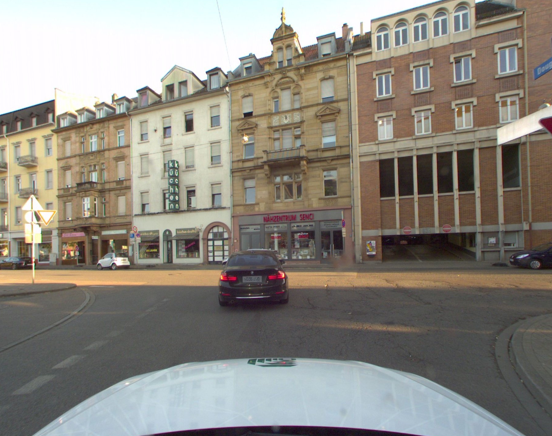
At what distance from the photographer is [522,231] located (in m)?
20.5

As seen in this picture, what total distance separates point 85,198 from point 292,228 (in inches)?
928

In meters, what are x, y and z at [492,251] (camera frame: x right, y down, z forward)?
(14.98, 2.33, 20.93)

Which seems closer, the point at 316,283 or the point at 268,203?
the point at 316,283

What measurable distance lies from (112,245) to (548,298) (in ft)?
116

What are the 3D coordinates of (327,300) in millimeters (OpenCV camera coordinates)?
(1340, 2167, 7729)

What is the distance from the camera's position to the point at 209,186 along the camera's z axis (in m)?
28.4

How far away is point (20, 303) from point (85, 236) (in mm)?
27429

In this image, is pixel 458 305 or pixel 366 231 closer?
pixel 458 305

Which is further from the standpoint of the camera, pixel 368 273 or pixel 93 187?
pixel 93 187

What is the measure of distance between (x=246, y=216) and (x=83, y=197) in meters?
19.6

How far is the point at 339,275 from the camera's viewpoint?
1363 cm

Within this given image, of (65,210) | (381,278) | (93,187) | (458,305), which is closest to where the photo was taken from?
(458,305)

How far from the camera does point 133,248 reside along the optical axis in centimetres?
3054

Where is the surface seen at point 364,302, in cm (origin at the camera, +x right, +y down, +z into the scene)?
(222, 212, 742)

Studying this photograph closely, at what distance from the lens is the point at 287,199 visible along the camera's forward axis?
85.3 feet

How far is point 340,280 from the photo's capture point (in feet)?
38.7

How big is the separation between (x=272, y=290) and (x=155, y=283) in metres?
8.64

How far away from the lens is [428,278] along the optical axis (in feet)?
39.7

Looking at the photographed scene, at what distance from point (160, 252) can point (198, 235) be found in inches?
175

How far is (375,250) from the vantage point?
75.0 feet

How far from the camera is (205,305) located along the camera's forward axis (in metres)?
7.57

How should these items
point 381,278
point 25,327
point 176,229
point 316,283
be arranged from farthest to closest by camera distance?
point 176,229
point 381,278
point 316,283
point 25,327
